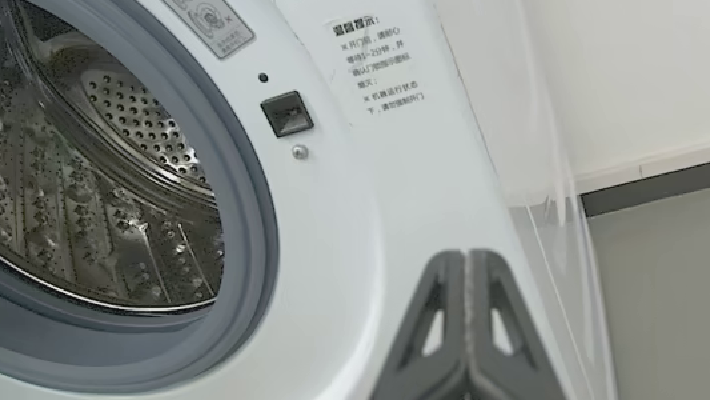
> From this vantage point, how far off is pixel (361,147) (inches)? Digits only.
13.5
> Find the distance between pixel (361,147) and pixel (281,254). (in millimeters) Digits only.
109
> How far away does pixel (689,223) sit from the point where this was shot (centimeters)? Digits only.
89.0
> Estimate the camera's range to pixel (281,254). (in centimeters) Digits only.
41.8
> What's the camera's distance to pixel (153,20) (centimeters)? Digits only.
35.8
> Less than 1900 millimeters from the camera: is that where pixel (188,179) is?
yes
